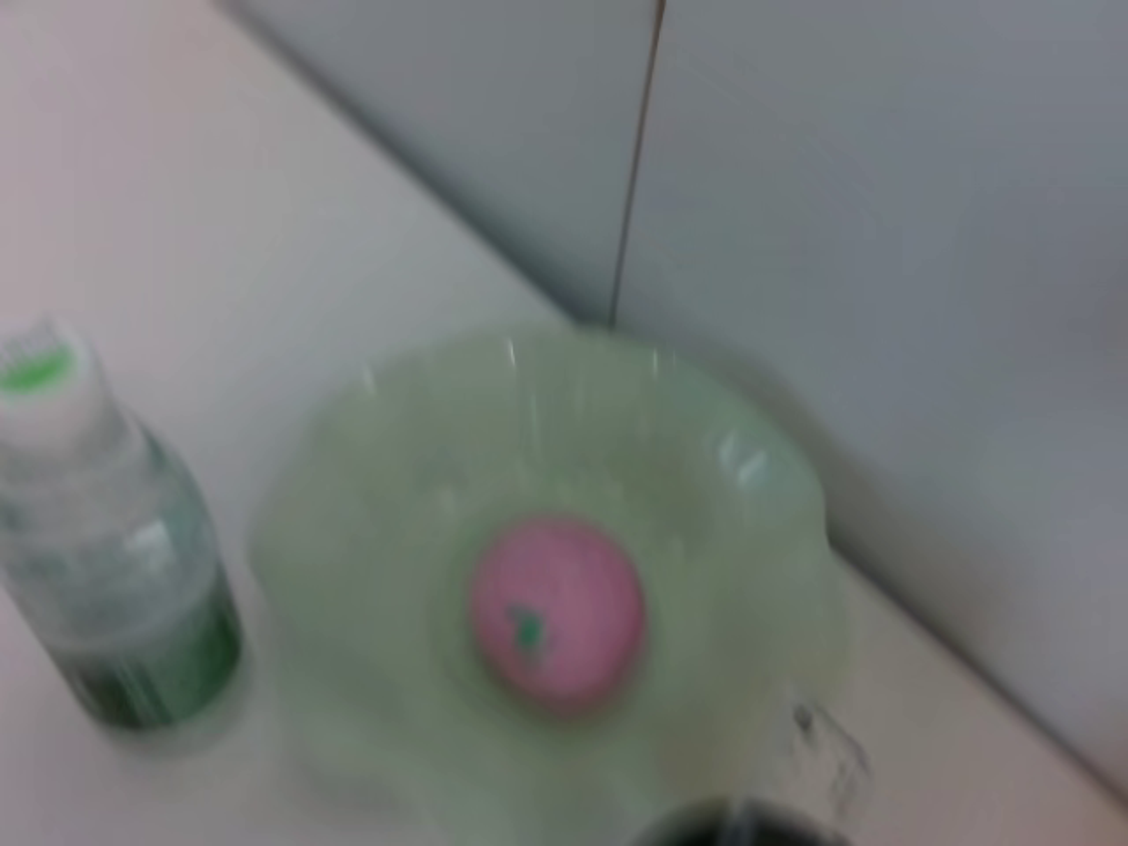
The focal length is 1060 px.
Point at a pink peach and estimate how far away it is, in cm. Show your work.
Position in the image: (556, 608)
Endpoints: (482, 560), (634, 662)
Apparent size = √((634 − 482)² + (662 − 560)²) = 183 px
Real size ≈ 6.7 cm
Depth = focal length × real size / apparent size = 1060 × 6.7 / 183 = 38.8 cm
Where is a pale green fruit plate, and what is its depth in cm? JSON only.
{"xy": [741, 494], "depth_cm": 43.2}
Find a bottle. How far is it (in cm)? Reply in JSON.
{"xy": [106, 564], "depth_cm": 30.3}
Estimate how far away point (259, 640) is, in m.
0.419
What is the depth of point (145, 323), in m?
0.509
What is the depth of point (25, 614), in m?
0.316
